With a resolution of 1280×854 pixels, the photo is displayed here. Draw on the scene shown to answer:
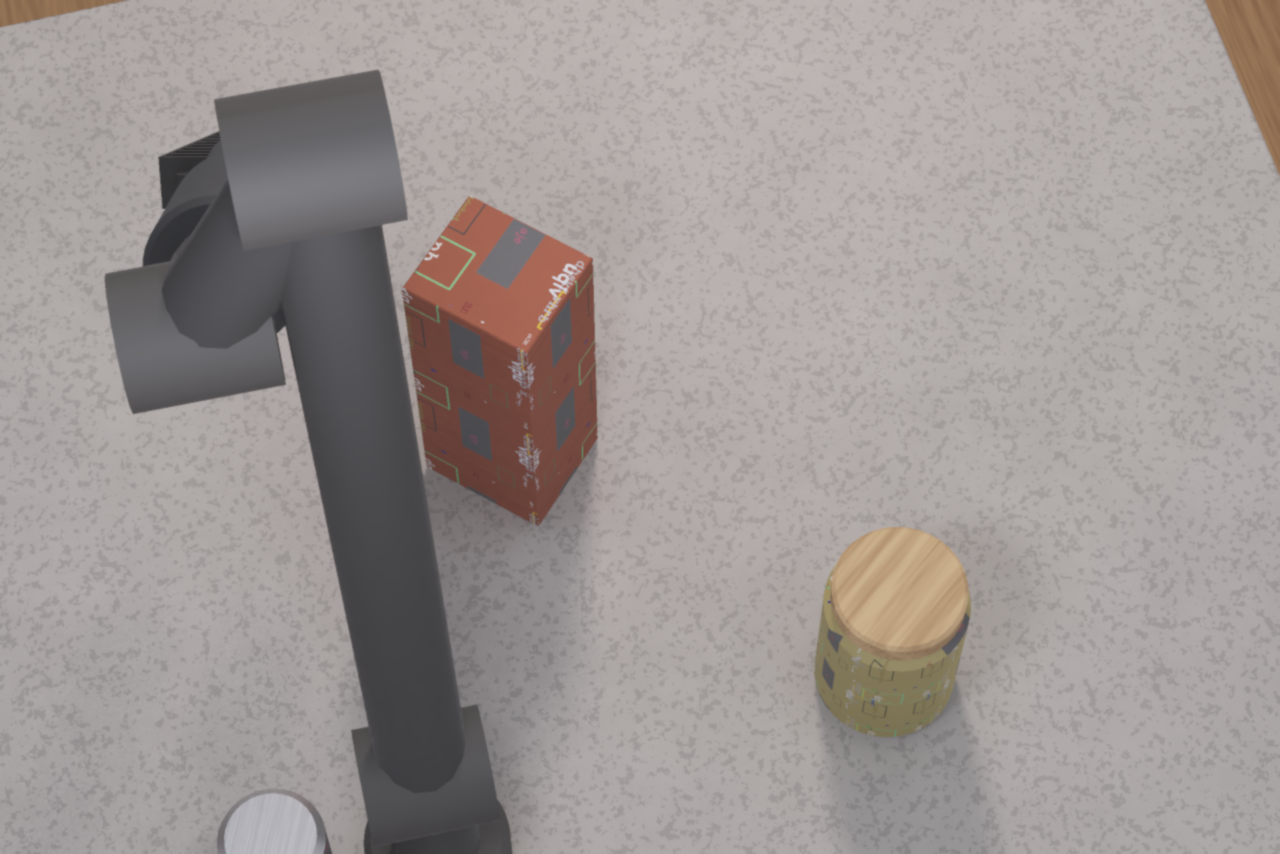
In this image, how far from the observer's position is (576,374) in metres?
1.592

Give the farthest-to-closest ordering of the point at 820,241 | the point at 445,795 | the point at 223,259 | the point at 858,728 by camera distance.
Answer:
the point at 820,241
the point at 858,728
the point at 445,795
the point at 223,259

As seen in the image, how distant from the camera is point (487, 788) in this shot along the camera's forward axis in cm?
144.5

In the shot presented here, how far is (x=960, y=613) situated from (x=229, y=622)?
0.410m

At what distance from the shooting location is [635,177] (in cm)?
177.7

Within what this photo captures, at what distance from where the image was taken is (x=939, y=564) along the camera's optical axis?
60.26 inches

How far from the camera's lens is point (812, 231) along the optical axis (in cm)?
176.0

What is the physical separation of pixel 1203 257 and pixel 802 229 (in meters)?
0.236

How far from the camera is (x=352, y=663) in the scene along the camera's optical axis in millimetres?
1632

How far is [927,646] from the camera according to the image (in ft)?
4.958

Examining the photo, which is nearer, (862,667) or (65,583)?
(862,667)

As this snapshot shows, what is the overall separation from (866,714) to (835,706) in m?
0.023

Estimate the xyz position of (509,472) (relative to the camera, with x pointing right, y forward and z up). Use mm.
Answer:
(-71, 1628, -25)

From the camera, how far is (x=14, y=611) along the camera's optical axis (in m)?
1.647

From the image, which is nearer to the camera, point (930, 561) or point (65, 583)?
point (930, 561)

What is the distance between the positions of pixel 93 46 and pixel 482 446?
40.2cm

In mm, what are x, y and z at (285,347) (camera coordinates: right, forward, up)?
(-205, 1723, 46)
